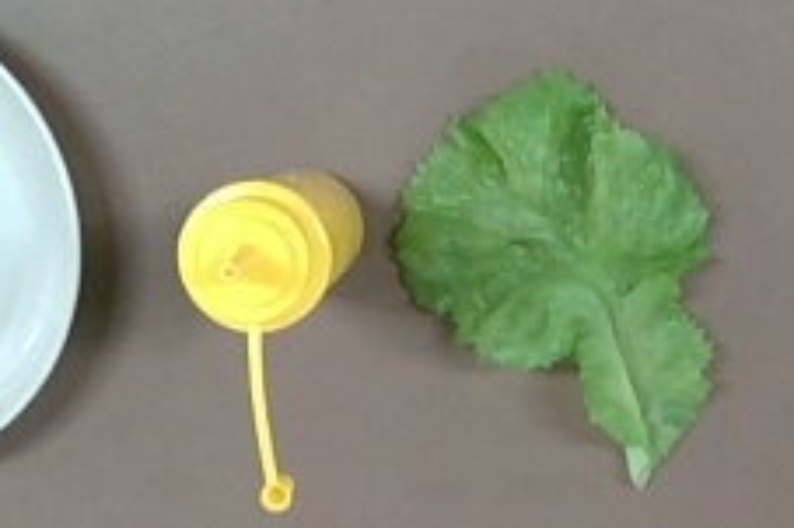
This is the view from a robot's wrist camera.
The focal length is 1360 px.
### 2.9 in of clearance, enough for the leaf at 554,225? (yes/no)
no

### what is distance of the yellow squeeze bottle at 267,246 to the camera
16.1 in

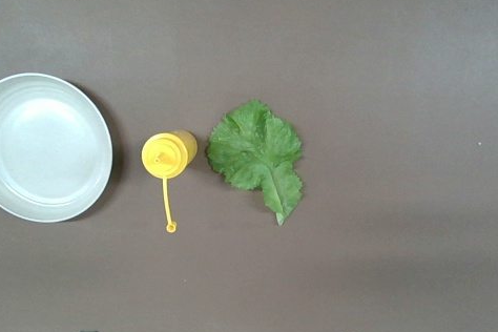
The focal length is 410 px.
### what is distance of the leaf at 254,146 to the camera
21.5 in

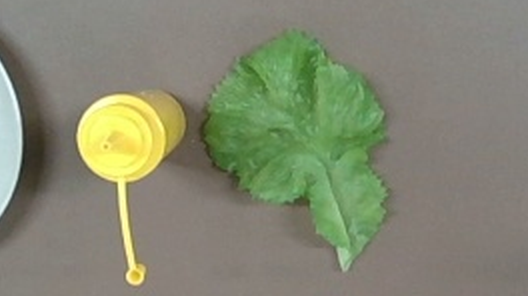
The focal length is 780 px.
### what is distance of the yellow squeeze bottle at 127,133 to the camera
16.0 in

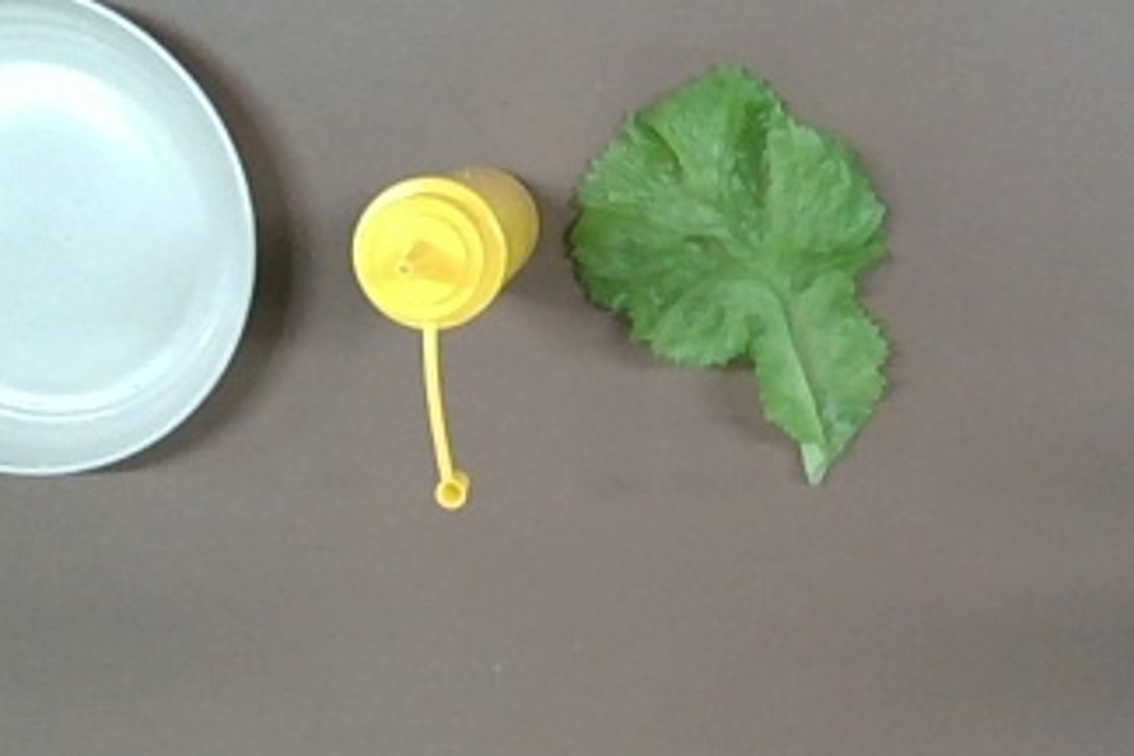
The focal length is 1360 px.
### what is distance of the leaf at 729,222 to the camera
21.5 in

